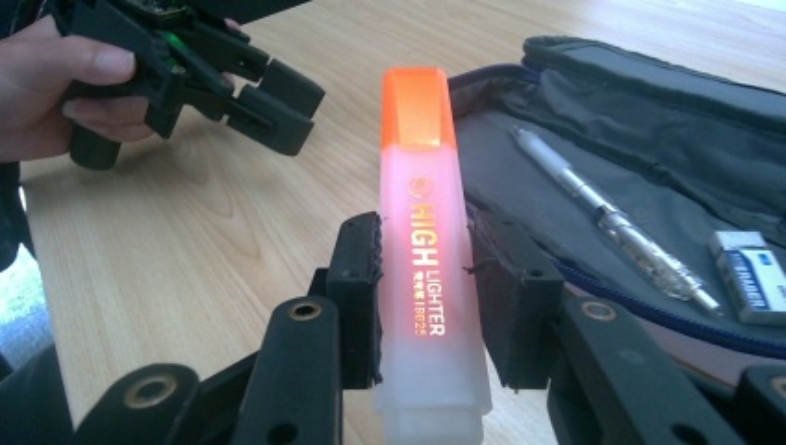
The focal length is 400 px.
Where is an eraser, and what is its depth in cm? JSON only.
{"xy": [751, 279], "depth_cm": 16.9}
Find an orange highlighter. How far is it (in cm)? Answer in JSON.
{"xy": [425, 269], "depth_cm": 9.2}
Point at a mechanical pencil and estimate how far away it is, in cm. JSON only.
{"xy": [612, 217], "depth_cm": 20.1}
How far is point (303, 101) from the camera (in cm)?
26.7
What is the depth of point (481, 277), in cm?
8.8
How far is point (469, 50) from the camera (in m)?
0.356
